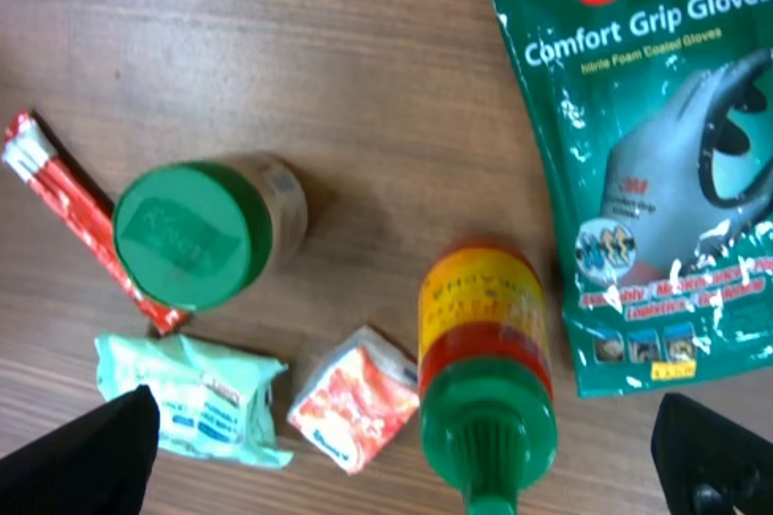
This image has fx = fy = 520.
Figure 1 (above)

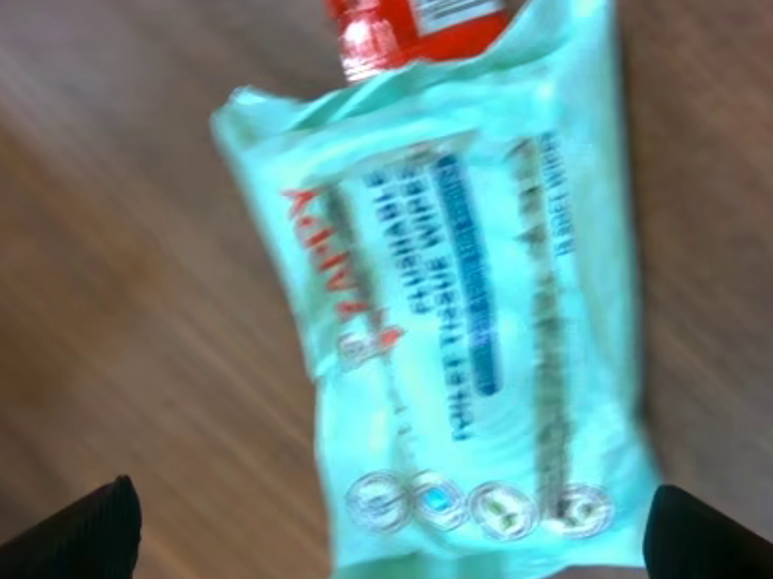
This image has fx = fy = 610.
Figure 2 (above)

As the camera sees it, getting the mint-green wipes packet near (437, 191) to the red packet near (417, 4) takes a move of 0.3 cm left, 3.8 cm up and 0.7 cm forward.
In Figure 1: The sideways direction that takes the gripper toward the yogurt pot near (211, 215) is left.
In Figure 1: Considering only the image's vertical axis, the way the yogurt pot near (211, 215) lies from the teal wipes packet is up.
